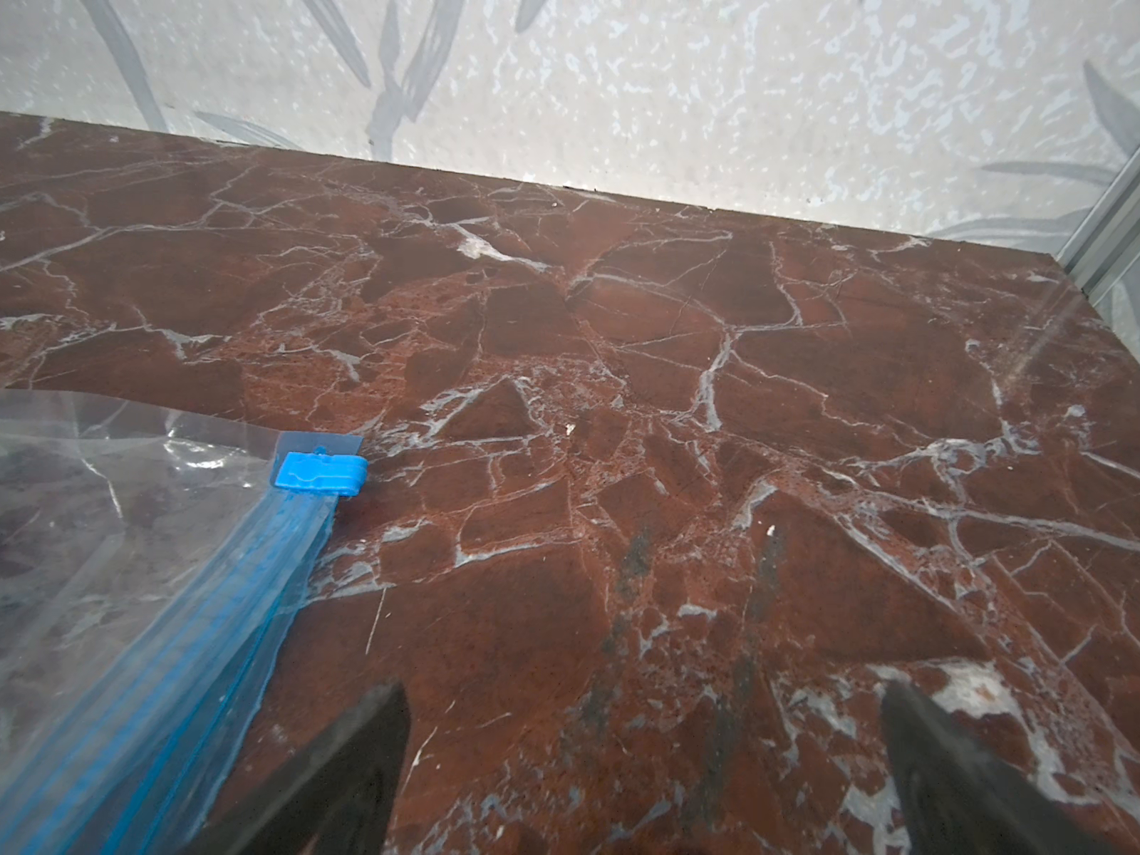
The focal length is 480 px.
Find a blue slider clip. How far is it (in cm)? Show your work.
Pixel: (319, 473)
Edge pixels: (281, 467), (366, 476)
Span in the image = √((366 − 281)² + (476 − 467)²) = 85 px
True span ≈ 3.3 cm
Distance from the camera = focal length × true span / span in the image = 480 × 3.3 / 85 = 18.6 cm
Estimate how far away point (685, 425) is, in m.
0.242
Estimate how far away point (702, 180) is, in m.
0.409
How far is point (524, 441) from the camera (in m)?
0.226
